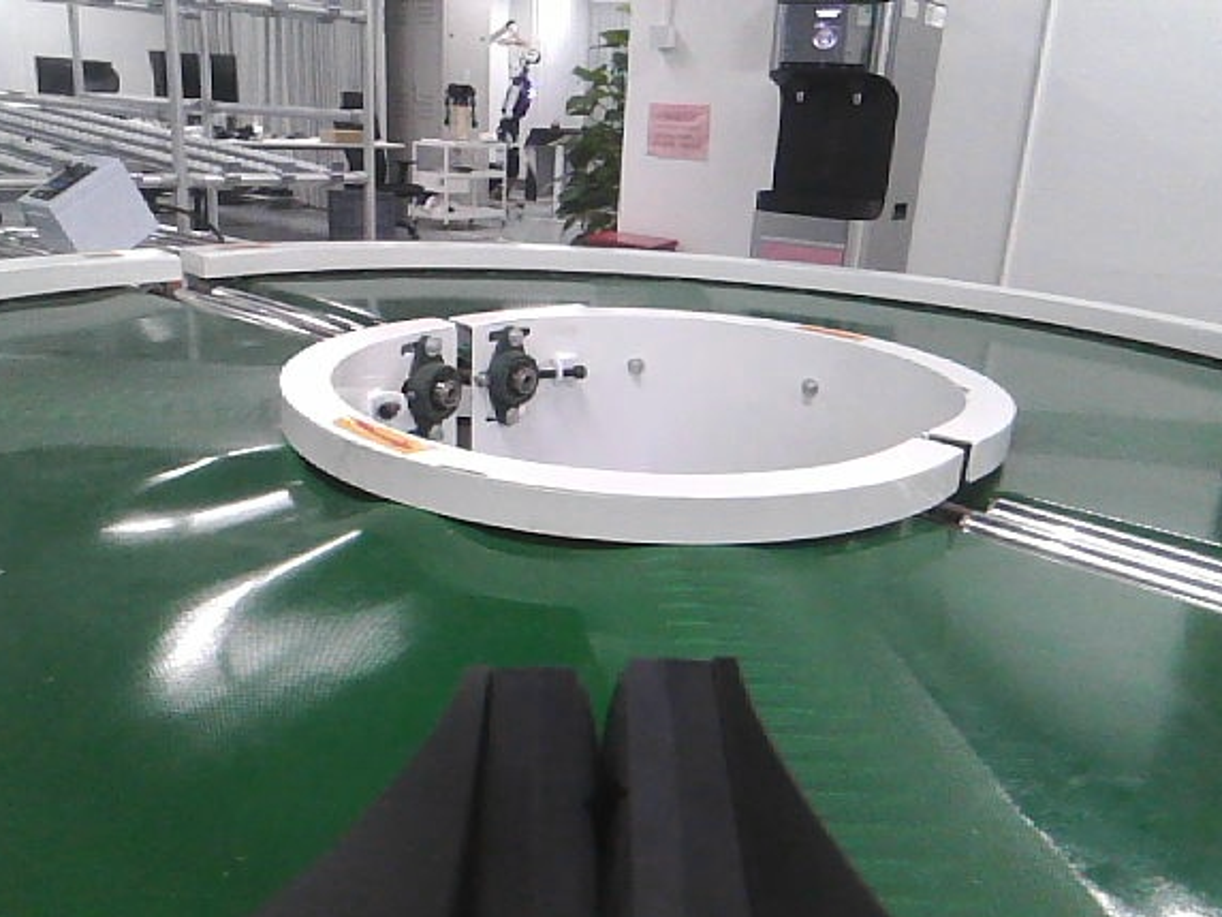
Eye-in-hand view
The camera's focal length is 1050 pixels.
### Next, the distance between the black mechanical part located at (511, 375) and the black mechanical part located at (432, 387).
Around 107mm

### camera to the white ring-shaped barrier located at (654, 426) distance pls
Around 1168mm

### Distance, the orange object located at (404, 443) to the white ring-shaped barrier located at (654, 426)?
Around 539mm

